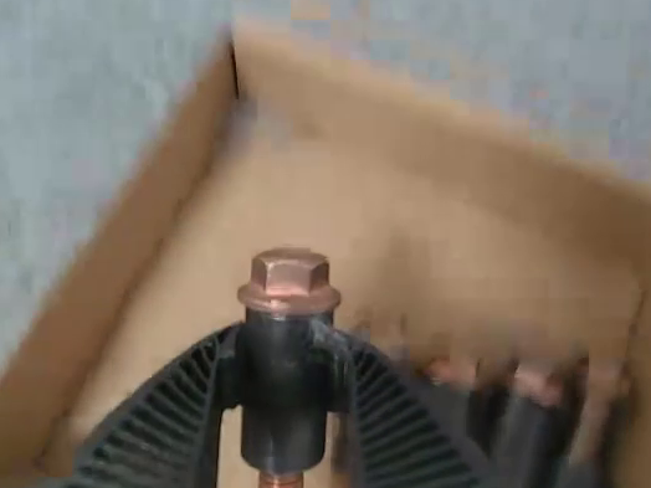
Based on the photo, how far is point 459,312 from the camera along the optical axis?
21.2cm

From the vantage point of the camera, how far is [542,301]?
21.4cm

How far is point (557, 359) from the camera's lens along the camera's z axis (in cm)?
20.7

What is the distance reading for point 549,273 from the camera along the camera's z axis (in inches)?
8.56

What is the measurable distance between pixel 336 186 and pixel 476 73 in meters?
0.084

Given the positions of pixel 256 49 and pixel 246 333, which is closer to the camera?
pixel 246 333

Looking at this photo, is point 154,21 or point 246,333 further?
point 154,21

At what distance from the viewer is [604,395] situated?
18.4 cm

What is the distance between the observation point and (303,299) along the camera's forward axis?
0.376 ft

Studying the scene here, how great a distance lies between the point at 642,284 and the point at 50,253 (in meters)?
0.227

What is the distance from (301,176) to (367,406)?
0.463 feet

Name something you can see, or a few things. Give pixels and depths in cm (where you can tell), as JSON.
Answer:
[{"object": "cardboard box", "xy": [150, 232]}, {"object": "black sleeve", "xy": [283, 406], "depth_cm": 11.5}, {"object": "copper bolt", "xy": [288, 284], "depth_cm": 11.6}]

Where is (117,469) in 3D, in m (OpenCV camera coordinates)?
(-0.030, 0.032, 0.081)

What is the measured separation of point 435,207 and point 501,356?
0.061 m

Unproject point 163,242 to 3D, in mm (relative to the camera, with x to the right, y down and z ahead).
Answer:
(-63, 0, 217)

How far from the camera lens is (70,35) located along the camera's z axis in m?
0.250

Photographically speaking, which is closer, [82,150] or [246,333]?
[246,333]

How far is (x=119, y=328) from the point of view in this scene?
20.8cm
